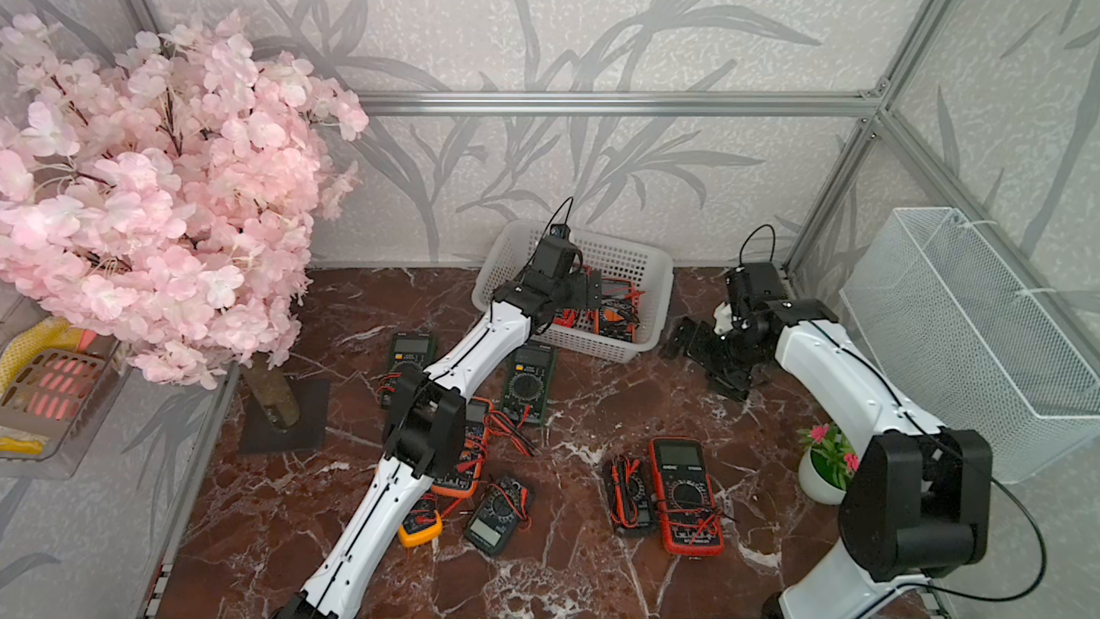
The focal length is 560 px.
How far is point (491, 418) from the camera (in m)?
0.933
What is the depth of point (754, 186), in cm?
112.9
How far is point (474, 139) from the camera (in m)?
1.044
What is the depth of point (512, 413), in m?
0.973
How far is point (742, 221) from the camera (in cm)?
119.7
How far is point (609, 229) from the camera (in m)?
1.211
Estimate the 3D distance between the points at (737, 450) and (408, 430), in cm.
58.3
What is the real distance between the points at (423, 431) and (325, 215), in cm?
30.8
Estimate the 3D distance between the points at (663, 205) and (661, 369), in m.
0.348
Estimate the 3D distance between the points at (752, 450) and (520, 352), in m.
0.439
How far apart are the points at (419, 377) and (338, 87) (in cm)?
36.7
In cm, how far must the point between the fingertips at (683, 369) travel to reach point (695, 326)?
10.6
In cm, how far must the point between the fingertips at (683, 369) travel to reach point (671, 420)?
13.3
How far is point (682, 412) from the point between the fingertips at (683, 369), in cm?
13.5
